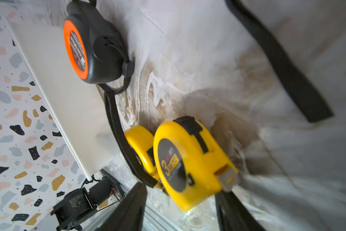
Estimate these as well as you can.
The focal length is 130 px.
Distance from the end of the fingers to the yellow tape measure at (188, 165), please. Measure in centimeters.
approx 3.3 centimeters
